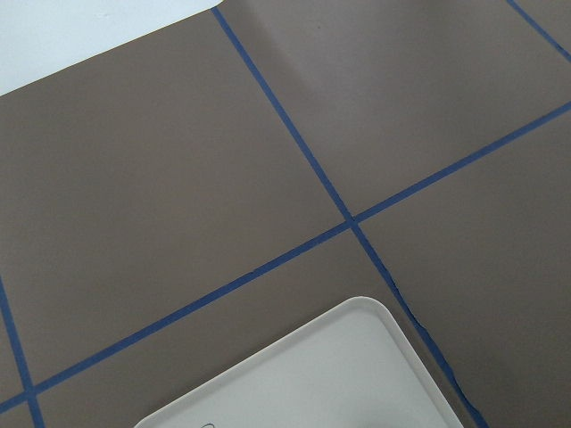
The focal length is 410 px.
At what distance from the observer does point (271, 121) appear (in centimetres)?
55.5

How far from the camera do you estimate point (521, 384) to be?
43.1cm

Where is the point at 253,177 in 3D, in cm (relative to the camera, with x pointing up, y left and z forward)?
(4.9, 4.1, 52.5)

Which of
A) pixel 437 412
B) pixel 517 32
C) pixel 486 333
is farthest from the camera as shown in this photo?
pixel 517 32

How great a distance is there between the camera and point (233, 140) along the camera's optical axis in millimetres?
546

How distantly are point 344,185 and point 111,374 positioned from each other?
0.342 meters

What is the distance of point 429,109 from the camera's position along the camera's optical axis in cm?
55.6

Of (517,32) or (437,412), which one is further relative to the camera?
(517,32)

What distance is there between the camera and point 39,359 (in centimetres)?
45.1

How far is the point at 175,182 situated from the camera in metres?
0.526

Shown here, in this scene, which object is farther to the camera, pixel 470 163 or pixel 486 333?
pixel 470 163

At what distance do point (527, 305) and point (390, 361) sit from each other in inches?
6.63

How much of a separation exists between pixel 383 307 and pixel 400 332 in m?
0.031

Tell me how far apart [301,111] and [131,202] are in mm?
250

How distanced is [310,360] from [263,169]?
23.6 cm

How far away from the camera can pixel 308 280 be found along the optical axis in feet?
1.563

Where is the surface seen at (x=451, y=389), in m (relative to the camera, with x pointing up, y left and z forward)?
(-0.180, -0.173, 0.432)

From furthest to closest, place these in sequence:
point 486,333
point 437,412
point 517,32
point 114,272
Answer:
1. point 517,32
2. point 114,272
3. point 486,333
4. point 437,412

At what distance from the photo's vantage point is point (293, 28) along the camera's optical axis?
0.611 m

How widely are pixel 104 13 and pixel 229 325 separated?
645mm

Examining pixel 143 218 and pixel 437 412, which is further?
pixel 143 218

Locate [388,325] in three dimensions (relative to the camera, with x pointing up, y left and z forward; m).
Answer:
(-0.119, -0.112, 0.453)

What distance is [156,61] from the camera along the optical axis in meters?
0.594
